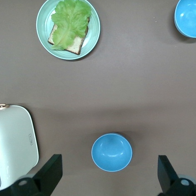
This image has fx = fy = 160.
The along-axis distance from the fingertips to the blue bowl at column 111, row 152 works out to 40.0 centimetres.
